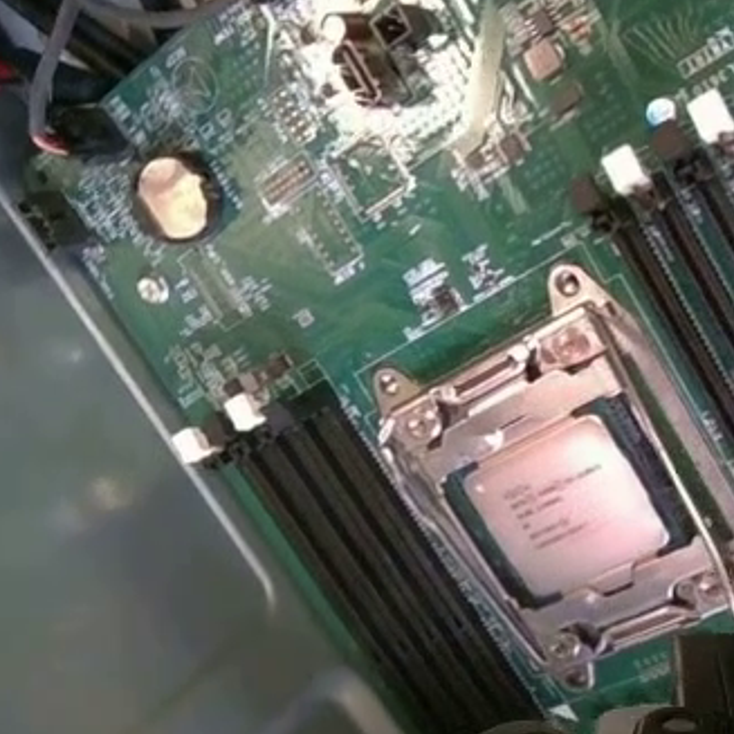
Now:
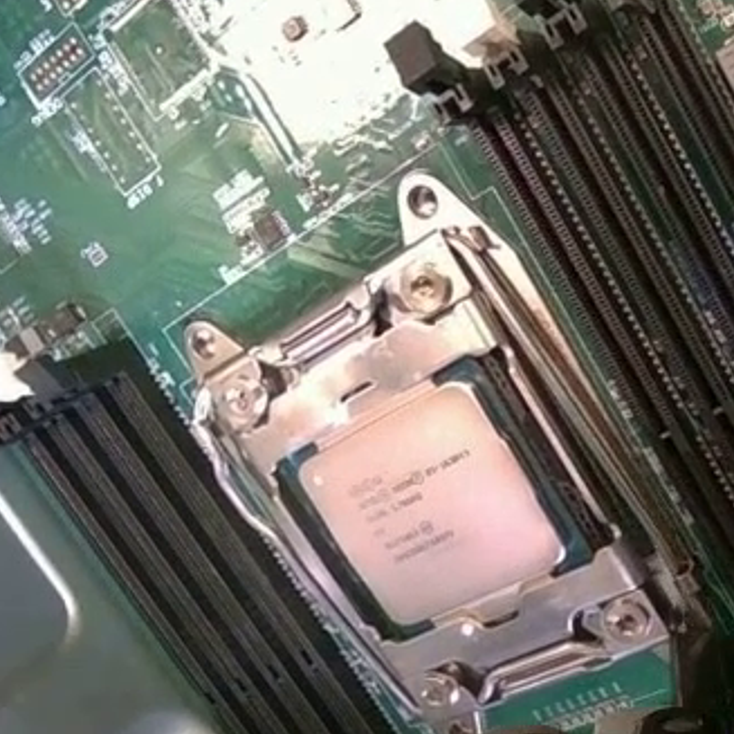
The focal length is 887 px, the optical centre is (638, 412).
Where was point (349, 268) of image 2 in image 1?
[506, 330]
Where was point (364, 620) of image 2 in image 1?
[508, 593]
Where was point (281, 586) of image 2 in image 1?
[439, 569]
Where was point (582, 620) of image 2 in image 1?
[677, 590]
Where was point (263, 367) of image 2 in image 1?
[440, 403]
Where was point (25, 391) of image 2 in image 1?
[260, 422]
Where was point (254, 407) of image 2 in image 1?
[430, 433]
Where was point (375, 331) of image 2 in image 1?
[529, 377]
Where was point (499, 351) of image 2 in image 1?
[623, 393]
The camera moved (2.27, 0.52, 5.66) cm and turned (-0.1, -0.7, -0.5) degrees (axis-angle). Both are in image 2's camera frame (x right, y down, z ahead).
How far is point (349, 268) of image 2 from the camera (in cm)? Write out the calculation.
Match in image 1: (506, 330)
Lens distortion: small
With the camera's turn undone = (506, 330) rotated by (0.1, 0.7, 0.5) degrees = (518, 327)
Shift in x = 518 − 349 = 169 px
Pixels from centre = 518 − 638 = -120 px
Depth = (focal length × move right − pixels from centre × move ahead) ÷ shift = (887 × 2.27 − (-120) × 5.66) ÷ 169 = (2013.49 − (-679.2)) ÷ 169 = 2692.69 ÷ 169 = 15.9 cm
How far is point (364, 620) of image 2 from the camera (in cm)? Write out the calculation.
Match in image 1: (508, 593)
Lens distortion: small
With the camera's turn undone = (508, 593) rotated by (0.1, 0.7, 0.5) degrees = (518, 590)
Shift in x = 518 − 364 = 154 px
Pixels from centre = 518 − 638 = -120 px
Depth = (focal length × move right − pixels from centre × move ahead) ÷ shift = (887 × 2.27 − (-120) × 5.66) ÷ 154 = (2013.49 − (-679.2)) ÷ 154 = 2692.69 ÷ 154 = 17.5 cm
